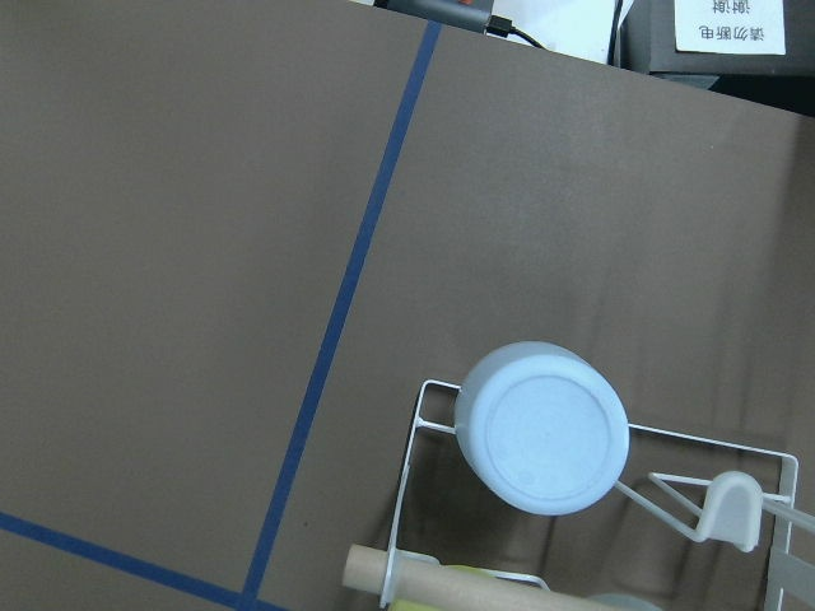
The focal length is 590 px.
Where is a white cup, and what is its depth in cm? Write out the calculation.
Pixel: (541, 423)
Edge pixels: (485, 484), (598, 371)
Size in pixels = √((598 - 485)² + (484 - 371)²) = 160 px
Physical size ≈ 5.8 cm
Distance = focal length · physical size / size in pixels = 590 · 5.8 / 160 = 21.4 cm
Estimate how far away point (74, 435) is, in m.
0.38
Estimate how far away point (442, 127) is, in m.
0.40
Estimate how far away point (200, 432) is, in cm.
37.6
